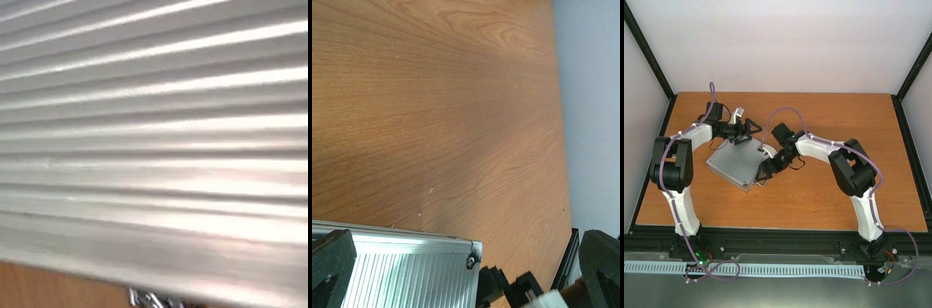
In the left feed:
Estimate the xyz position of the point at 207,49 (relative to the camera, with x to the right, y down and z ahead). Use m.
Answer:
(0.007, -0.013, 0.075)

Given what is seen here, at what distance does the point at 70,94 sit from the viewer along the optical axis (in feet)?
0.306

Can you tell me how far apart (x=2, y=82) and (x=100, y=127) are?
0.027m

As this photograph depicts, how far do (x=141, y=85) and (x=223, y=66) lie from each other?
1.4 centimetres

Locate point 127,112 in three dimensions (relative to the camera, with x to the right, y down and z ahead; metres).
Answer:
(-0.004, -0.006, 0.084)

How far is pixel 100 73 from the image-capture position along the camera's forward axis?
0.291ft

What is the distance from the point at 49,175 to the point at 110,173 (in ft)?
0.046

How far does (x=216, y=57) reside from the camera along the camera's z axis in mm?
74

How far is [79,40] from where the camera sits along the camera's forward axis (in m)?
0.092

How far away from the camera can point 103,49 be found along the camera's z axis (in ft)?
0.291

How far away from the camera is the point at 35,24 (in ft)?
0.330

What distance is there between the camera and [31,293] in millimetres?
207

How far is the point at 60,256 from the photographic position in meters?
0.091

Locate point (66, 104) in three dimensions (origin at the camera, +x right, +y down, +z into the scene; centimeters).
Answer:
(-1.3, -0.8, 9.4)

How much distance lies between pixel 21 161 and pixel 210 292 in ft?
0.144

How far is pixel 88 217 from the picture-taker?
88 millimetres
